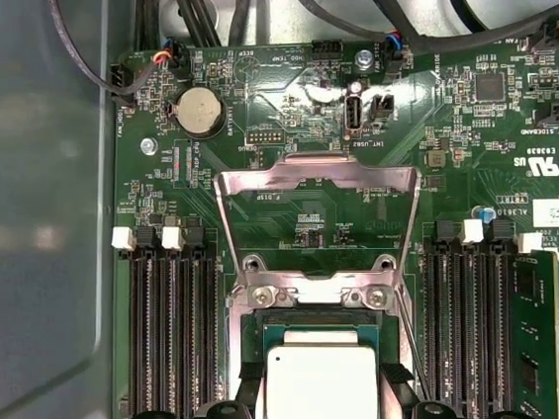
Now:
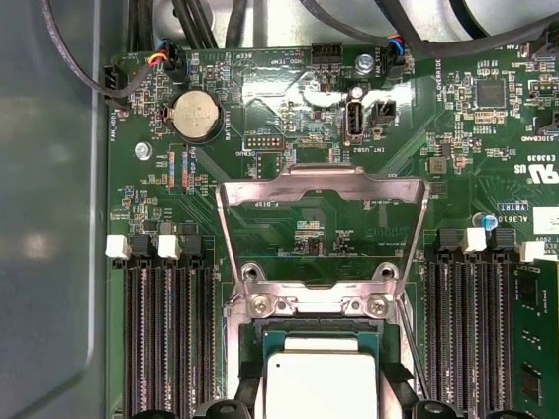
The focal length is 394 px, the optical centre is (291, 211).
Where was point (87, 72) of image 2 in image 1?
[95, 70]
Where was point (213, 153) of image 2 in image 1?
[216, 148]
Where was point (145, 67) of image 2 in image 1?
[151, 65]
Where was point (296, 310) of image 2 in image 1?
[296, 301]
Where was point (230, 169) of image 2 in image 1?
[232, 163]
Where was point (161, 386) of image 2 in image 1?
[166, 375]
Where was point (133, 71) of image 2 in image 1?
[139, 69]
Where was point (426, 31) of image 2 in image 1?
[426, 26]
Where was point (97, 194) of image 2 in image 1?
[104, 188]
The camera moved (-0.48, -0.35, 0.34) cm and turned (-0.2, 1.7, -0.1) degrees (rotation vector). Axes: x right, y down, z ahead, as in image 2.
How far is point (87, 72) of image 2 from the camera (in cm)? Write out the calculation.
Match in image 1: (95, 70)
Lens distortion: small
Without the rotation = (95, 70) rotated by (0.2, -1.7, 0.1) degrees = (80, 66)
Shift in x = 80 - 87 = -7 px, too small to triangulate
Depth ≈ 15.7 cm
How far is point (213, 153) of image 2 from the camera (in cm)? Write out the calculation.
Match in image 1: (216, 148)
Lens distortion: small
Without the rotation = (216, 148) rotated by (0.2, -1.7, 0.1) degrees = (204, 146)
Shift in x = 204 - 213 = -9 px, too small to triangulate
Depth ≈ 16.6 cm
